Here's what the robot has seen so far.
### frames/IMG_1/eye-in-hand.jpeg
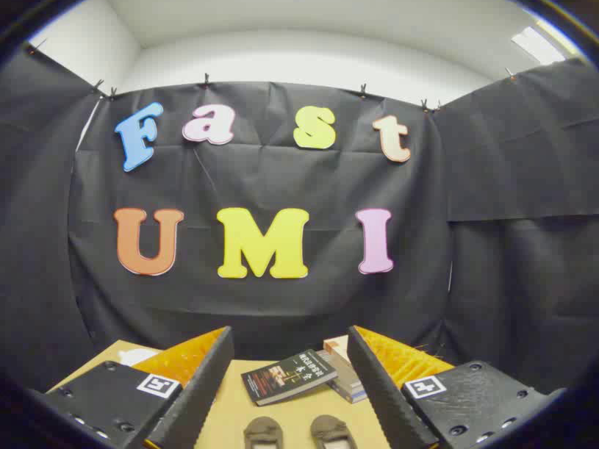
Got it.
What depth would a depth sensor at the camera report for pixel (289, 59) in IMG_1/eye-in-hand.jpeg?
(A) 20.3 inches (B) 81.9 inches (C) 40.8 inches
(C) 40.8 inches

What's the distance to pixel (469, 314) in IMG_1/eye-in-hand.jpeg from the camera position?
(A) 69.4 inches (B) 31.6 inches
(B) 31.6 inches

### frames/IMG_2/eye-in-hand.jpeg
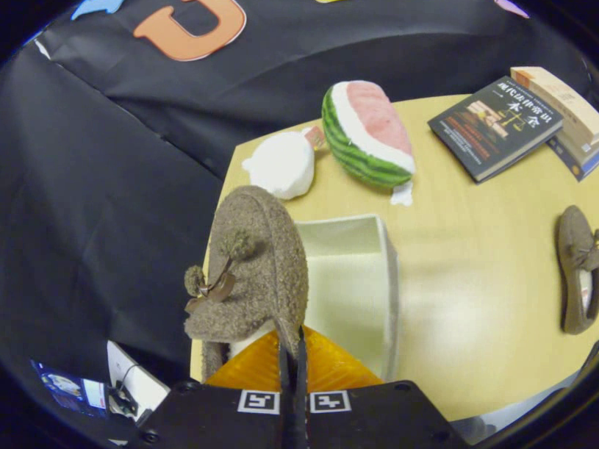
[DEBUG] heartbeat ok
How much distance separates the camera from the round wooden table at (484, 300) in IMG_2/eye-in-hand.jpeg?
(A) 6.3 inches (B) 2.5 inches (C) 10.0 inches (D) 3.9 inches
(C) 10.0 inches

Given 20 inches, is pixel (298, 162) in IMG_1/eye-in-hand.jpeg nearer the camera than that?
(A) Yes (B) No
(B) No

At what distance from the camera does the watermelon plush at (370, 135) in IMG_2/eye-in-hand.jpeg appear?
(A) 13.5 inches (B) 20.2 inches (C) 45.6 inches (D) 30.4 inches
(A) 13.5 inches

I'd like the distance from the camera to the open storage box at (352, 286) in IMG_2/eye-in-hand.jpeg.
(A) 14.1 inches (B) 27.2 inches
(A) 14.1 inches

